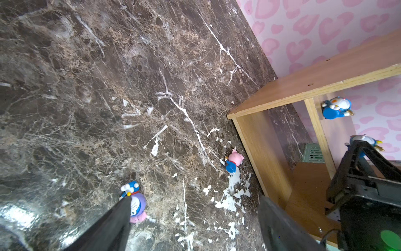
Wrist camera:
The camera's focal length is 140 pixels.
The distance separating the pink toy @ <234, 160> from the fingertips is 0.239 m.
